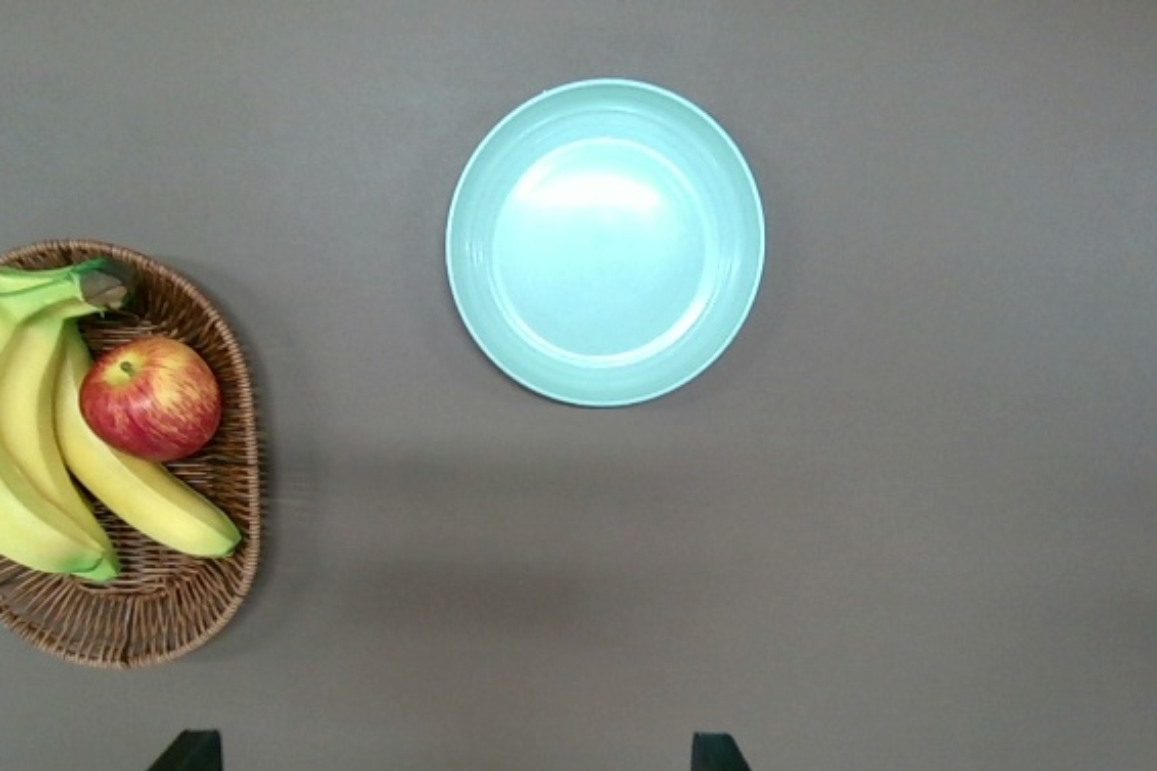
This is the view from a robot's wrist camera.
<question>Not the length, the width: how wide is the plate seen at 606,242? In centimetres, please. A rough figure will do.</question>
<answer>20 centimetres</answer>
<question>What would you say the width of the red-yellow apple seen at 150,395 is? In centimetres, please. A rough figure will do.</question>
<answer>8 centimetres</answer>
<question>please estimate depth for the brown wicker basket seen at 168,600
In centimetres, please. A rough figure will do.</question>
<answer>54 centimetres</answer>
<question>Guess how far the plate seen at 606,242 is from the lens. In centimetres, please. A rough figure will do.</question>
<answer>51 centimetres</answer>
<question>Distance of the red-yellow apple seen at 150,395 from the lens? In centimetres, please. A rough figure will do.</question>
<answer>46 centimetres</answer>
